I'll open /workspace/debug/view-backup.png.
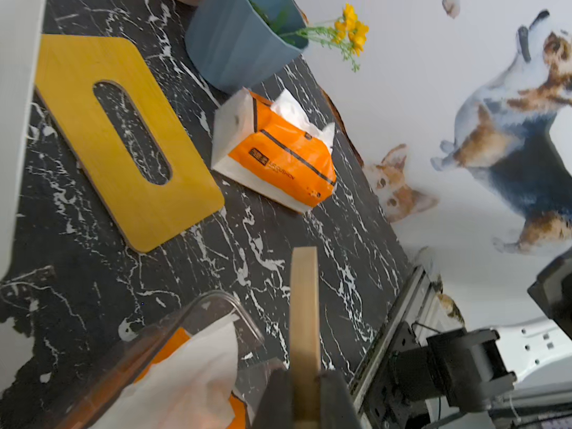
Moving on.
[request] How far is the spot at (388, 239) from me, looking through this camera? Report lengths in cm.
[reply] It's 70.0 cm away.
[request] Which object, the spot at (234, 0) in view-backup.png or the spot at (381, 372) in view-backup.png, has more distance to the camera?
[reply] The spot at (381, 372) in view-backup.png is further.
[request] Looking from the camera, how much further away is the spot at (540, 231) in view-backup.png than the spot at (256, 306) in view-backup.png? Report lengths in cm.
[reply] Estimated 24.8 cm.
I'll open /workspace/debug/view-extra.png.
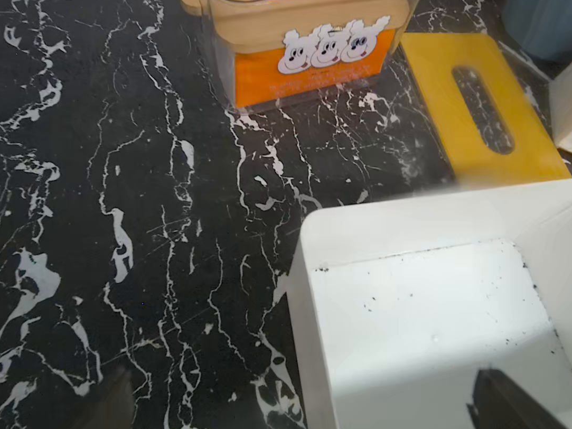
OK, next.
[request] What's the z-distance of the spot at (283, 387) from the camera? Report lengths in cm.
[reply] Roughly 23.2 cm.
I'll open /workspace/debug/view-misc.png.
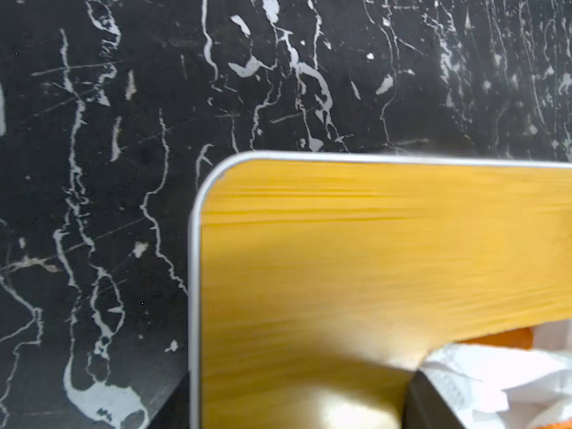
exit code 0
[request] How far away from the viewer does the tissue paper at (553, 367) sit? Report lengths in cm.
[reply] Depth: 10.2 cm.
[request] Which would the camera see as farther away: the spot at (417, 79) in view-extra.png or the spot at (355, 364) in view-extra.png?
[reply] My answer is the spot at (417, 79) in view-extra.png.
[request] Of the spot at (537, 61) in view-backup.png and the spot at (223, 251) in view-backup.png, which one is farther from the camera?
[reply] The farther one is the spot at (537, 61) in view-backup.png.
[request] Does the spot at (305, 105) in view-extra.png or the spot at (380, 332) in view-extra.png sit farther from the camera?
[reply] The spot at (305, 105) in view-extra.png is further.
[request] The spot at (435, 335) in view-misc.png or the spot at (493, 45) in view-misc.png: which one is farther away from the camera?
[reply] The spot at (493, 45) in view-misc.png is farther.
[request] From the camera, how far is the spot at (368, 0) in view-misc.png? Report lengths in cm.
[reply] It's 19.2 cm away.
